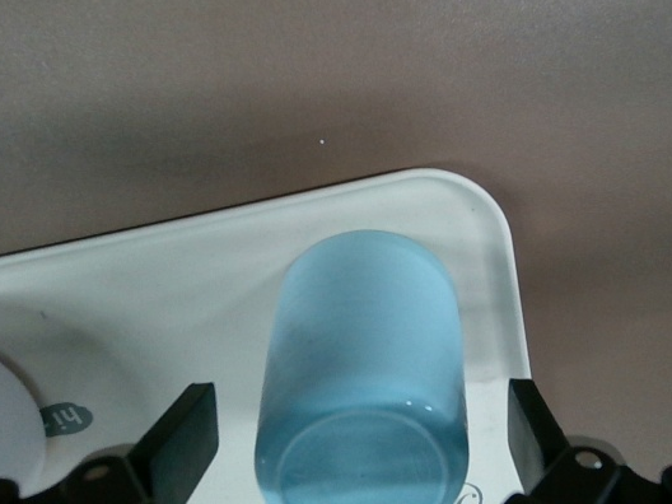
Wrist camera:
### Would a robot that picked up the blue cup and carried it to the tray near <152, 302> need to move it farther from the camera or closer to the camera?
Farther

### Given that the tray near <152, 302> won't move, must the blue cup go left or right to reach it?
Left

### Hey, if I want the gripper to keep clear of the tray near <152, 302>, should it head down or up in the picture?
Down

